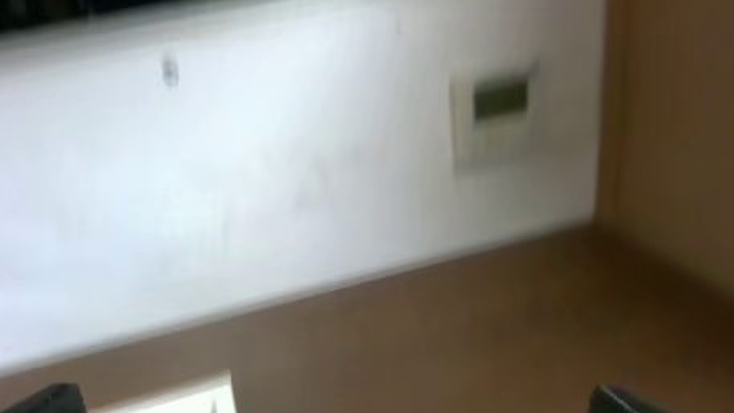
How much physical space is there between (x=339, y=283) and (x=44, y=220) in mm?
396

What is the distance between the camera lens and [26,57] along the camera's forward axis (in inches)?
21.28

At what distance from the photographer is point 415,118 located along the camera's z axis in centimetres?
70.2

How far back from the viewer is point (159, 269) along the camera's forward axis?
668 millimetres

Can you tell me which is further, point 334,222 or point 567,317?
point 334,222

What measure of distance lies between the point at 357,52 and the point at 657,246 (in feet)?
1.617

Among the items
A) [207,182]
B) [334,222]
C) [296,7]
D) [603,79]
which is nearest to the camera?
[296,7]

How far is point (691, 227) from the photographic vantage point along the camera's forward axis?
689 millimetres

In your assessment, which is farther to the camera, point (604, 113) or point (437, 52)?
point (604, 113)

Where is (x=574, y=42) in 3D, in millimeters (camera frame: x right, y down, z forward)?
(280, -223, 733)

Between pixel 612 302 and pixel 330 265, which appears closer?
pixel 612 302

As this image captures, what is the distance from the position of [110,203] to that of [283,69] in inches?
10.58

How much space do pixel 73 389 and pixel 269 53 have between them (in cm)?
57.4

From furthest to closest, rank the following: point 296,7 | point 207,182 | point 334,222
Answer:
1. point 334,222
2. point 207,182
3. point 296,7

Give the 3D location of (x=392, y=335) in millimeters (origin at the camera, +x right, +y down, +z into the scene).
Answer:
(30, 158, 643)

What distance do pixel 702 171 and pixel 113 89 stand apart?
70.3cm

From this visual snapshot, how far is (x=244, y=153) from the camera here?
64.9 cm

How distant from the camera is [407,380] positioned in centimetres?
57.0

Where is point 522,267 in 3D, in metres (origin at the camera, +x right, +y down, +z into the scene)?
(0.218, 0.086, 0.751)

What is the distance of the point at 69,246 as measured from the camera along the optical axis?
62.3cm

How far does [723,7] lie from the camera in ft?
1.933

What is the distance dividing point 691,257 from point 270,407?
0.562m

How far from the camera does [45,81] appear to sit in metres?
0.553
